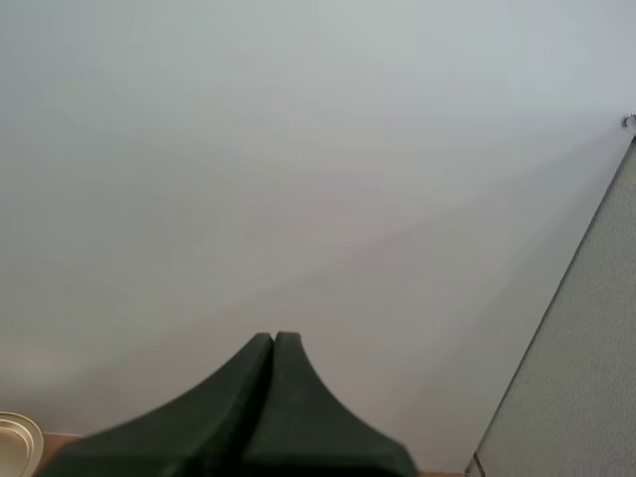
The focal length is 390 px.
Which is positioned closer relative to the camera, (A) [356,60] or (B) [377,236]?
(A) [356,60]

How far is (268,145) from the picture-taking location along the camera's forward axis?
0.434 metres

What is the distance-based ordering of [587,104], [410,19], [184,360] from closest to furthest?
[410,19] → [587,104] → [184,360]

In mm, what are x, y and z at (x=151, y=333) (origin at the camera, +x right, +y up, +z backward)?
(-239, -129, -542)

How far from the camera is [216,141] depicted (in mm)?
430

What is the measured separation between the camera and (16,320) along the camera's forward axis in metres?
0.526

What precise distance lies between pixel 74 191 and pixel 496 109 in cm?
49.3

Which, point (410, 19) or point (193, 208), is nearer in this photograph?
point (410, 19)

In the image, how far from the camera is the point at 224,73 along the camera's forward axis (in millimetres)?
400

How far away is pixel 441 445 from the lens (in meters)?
0.668

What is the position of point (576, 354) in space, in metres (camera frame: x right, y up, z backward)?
(0.332, -0.145, -0.493)

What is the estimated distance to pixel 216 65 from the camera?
397mm

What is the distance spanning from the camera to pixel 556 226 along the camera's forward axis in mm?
491

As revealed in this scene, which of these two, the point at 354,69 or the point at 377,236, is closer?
the point at 354,69

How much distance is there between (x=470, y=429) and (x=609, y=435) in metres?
0.250

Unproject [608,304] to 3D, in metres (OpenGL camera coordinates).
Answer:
(0.345, -0.075, -0.457)

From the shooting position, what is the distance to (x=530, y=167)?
455 millimetres

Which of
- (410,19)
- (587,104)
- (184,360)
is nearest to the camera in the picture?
(410,19)

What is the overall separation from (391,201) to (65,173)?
1.252ft

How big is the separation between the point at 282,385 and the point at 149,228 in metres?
0.443

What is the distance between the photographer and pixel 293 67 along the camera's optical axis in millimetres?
400

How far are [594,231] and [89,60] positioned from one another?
61.8 centimetres

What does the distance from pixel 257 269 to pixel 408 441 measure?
418mm
